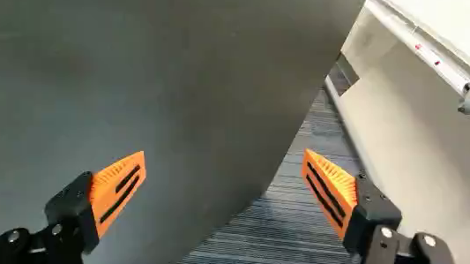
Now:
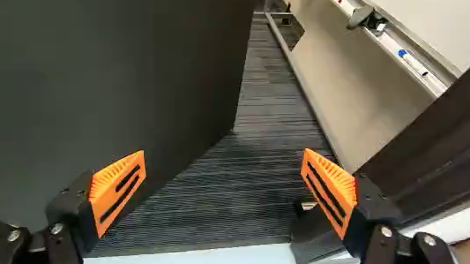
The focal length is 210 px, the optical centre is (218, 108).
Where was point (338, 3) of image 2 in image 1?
[434, 65]
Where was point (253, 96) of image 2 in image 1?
[292, 150]
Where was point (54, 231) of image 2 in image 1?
on the gripper
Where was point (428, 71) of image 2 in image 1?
out of view
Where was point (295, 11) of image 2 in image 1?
[345, 49]
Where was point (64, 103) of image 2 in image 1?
hidden
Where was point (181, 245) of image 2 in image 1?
out of view
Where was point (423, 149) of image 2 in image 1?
out of view
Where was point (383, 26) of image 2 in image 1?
out of view
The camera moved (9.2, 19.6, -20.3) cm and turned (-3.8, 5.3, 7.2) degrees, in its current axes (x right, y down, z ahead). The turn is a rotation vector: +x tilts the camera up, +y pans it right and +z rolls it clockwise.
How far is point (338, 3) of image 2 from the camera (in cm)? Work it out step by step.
Same point in image 1: (434, 65)
Lens distortion: too large to triangulate
Depth by eye ~ 93.6 cm
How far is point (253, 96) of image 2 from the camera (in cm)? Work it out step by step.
Same point in image 1: (292, 150)
Lens distortion: small
Without the rotation = (292, 150) rotated by (3.8, -5.3, -7.2) degrees = (274, 127)
Disparity in y = 127 - 96 = 31 px
Pixels from centre = 127 - 108 = 19 px
Depth = (focal length * move down - pixels from centre * move ahead) / disparity = (210 * 19.6 - 19 * (-20.3)) / 31 = (4116 - (-385.7)) / 31 = 4501.7 / 31 = 145.2 cm
